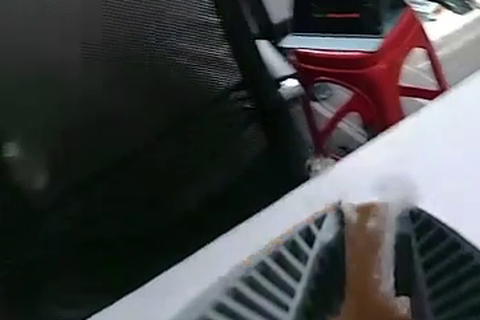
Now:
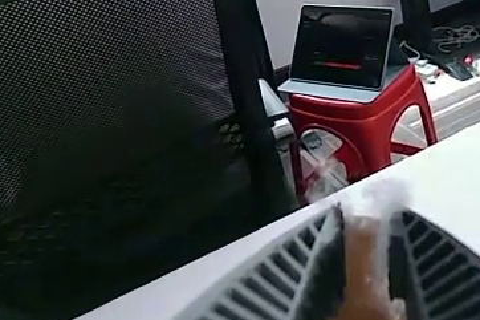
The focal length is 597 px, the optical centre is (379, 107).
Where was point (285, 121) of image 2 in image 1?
[292, 81]
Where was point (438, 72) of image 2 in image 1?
[438, 8]
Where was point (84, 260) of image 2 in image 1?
[116, 233]
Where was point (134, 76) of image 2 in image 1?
[137, 53]
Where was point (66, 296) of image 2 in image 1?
[105, 268]
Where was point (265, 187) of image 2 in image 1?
[283, 147]
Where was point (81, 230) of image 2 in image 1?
[109, 205]
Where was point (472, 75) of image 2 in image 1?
[473, 7]
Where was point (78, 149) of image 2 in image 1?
[94, 129]
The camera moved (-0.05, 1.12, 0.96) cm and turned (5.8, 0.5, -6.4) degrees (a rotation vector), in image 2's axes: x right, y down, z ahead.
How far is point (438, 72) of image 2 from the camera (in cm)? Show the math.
In image 1: (438, 8)
Lens distortion: small
Without the rotation = (438, 8) rotated by (-5.8, -0.5, 6.4) degrees = (439, 76)
Parallax in y = 76 − 72 = 4 px, too small to triangulate
Depth ≈ 224.9 cm
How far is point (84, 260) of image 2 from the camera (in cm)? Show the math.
In image 1: (116, 233)
Lens distortion: small
Without the rotation = (116, 233) rotated by (-5.8, -0.5, 6.4) degrees = (87, 267)
Parallax in y = 267 − 260 = 7 px, too small to triangulate
Depth ≈ 74.9 cm
